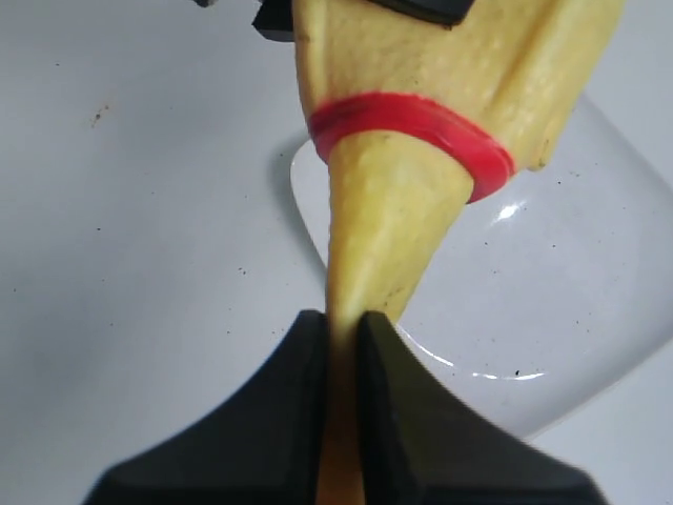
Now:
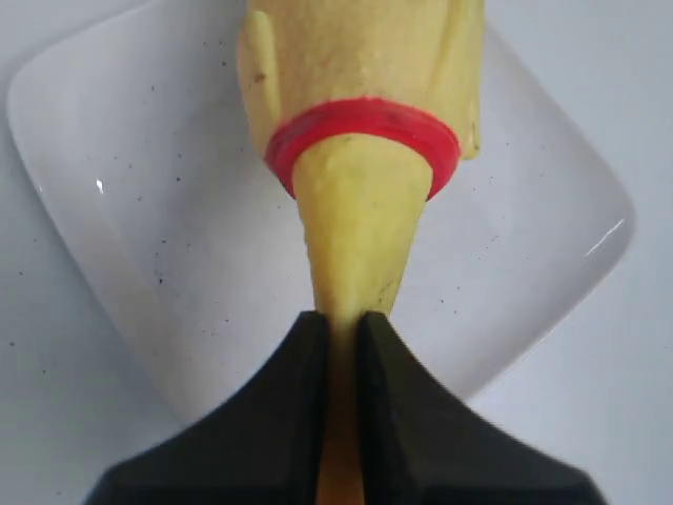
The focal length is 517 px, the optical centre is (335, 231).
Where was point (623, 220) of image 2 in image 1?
out of view
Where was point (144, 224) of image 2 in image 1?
hidden
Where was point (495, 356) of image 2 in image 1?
[621, 367]
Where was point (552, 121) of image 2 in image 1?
[657, 196]
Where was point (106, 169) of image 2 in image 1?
hidden
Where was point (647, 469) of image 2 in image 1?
out of view
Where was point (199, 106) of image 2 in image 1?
hidden
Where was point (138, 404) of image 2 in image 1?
hidden
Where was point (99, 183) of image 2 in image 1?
hidden
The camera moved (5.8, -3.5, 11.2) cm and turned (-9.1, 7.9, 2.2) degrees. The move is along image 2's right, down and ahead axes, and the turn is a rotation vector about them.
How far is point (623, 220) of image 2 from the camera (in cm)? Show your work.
In image 1: out of view, so can't triangulate
Depth ≈ 28.3 cm
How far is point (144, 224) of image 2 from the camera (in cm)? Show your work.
In image 1: hidden, so can't triangulate
Depth ≈ 23.9 cm
